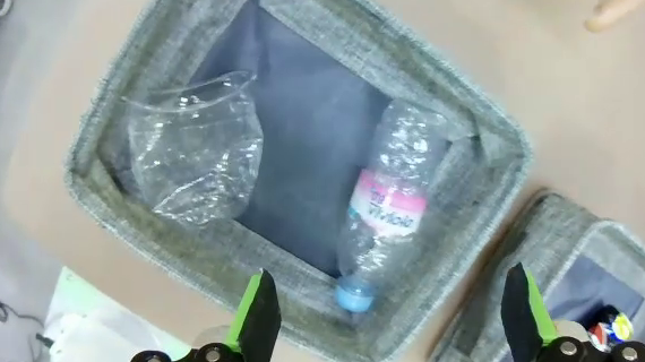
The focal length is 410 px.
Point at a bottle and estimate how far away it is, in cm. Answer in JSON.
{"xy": [388, 201], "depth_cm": 29.4}
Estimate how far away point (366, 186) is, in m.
0.301
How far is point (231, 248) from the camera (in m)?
0.329
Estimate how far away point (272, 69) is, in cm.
31.2
